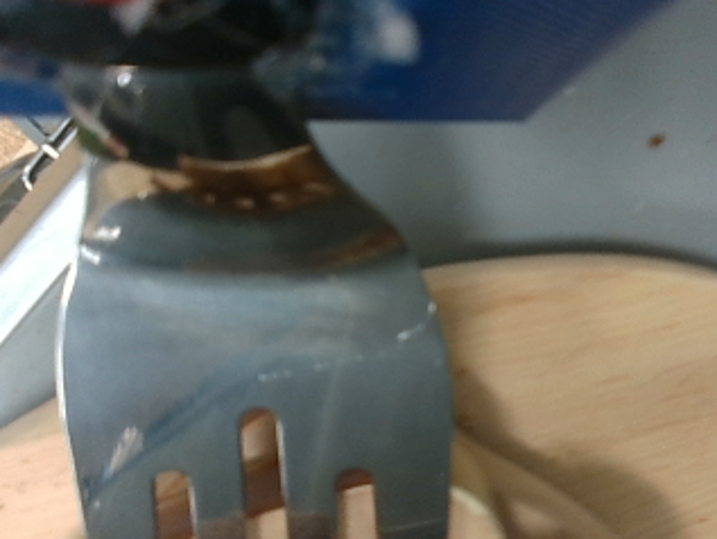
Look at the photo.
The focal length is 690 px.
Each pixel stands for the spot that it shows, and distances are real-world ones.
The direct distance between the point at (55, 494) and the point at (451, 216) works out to 0.082 meters.
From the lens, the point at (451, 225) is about 0.126 meters away.
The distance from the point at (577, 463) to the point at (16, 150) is 0.330 meters.
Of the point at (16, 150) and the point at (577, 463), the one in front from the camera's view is the point at (577, 463).
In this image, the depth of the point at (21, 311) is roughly 0.126 meters.
